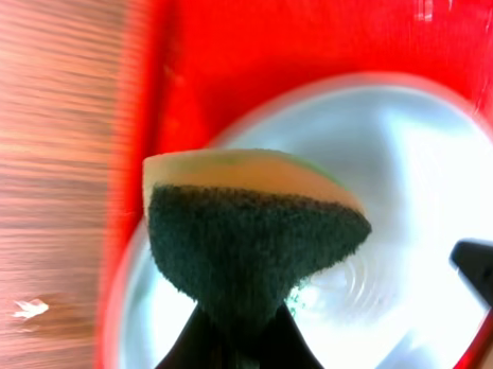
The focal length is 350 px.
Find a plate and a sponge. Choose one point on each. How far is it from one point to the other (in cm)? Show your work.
Plate: pixel (424, 189), depth ≈ 16.1 cm
Sponge: pixel (253, 231), depth ≈ 6.5 cm
Difference across the image ≈ 8.3 cm
Depth difference = 16.1 − 6.5 = 9.6 cm
Total distance = √(difference across the image² + depth difference²) = √(8.3² + 9.6²) = 12.7 cm
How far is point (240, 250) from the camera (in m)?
0.066
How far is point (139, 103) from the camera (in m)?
0.112
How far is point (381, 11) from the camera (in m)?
0.129
